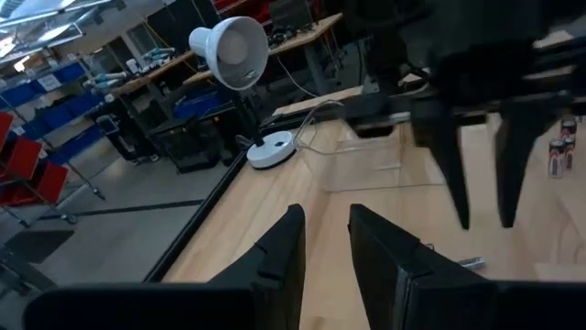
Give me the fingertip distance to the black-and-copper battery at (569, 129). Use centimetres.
Measured from the fingertips, the black-and-copper battery at (569, 129) is 41.4 cm away.
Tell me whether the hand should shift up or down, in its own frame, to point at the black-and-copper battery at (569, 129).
To aim directly at the black-and-copper battery at (569, 129), the end effector must shift, in its own frame, down.
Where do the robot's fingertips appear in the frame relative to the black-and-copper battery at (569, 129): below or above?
In the frame, the robot's fingertips are below the black-and-copper battery at (569, 129).
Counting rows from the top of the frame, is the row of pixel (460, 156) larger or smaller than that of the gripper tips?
The row number is smaller for pixel (460, 156).
